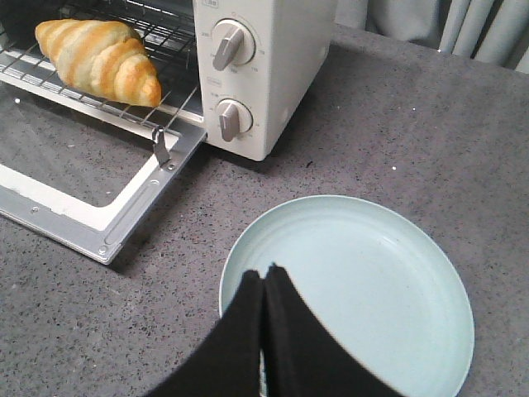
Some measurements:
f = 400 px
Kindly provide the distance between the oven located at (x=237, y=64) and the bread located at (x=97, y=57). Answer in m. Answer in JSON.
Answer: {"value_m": 0.128}
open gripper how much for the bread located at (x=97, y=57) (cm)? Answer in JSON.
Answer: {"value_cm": 6.7}
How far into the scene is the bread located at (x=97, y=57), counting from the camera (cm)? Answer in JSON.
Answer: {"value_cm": 35.2}
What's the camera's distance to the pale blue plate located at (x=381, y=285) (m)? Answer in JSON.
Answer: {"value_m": 0.347}
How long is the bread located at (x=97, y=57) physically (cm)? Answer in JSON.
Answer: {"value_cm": 9.5}
